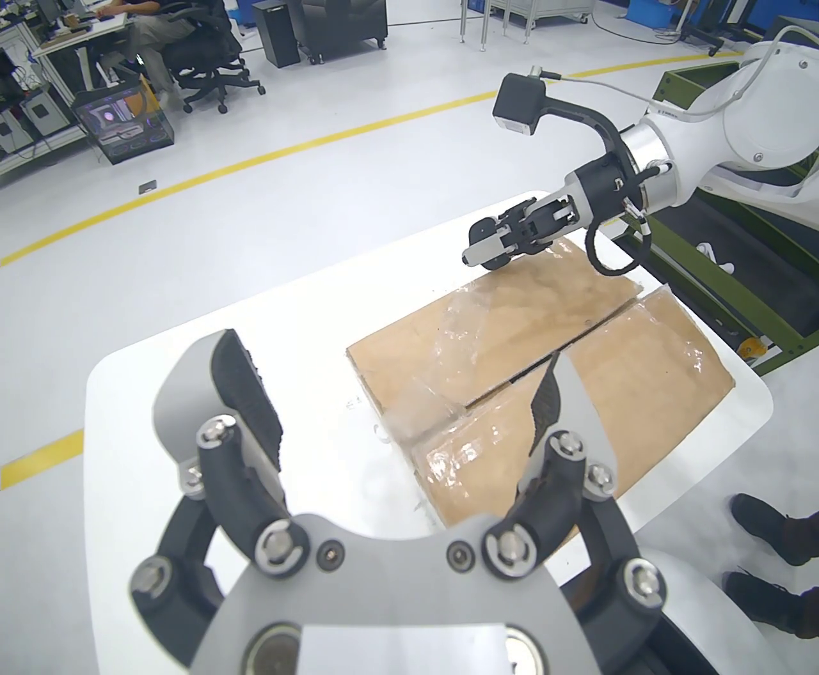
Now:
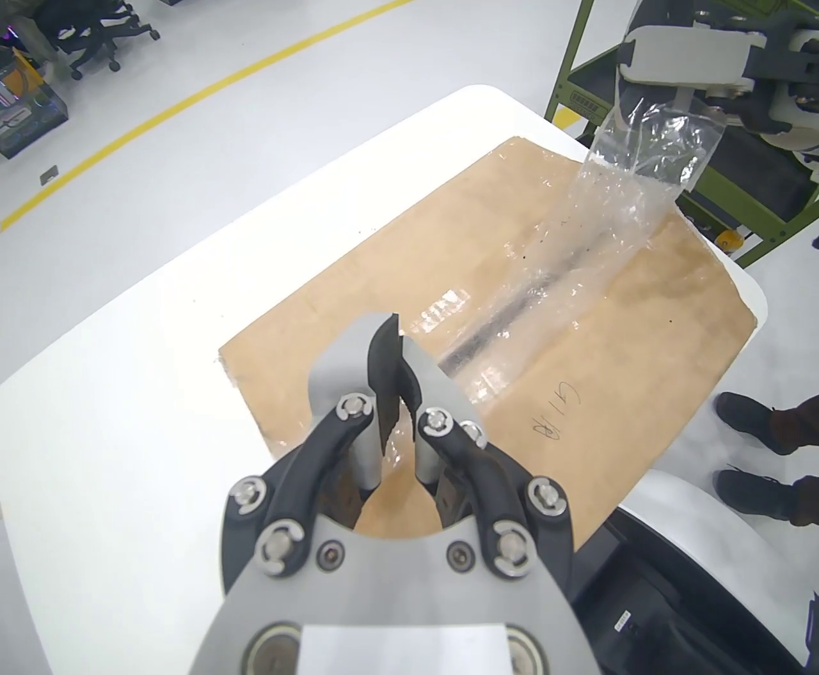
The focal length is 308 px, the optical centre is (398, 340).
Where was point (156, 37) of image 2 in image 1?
[262, 92]
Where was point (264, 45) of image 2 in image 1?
[352, 117]
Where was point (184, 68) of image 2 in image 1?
[282, 123]
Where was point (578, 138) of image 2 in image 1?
[614, 238]
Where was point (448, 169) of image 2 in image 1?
hidden
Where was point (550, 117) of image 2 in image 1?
hidden
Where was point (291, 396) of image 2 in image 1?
[397, 392]
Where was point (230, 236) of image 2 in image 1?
[325, 271]
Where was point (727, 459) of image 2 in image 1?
[737, 561]
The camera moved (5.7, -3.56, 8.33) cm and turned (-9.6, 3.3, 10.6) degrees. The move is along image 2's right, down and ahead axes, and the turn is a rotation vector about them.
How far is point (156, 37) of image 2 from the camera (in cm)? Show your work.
In image 1: (262, 92)
Lens distortion: too large to triangulate
Estimated depth ≈ 189.3 cm
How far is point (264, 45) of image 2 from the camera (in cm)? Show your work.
In image 1: (352, 117)
Lens distortion: too large to triangulate
Estimated depth ≈ 174.5 cm
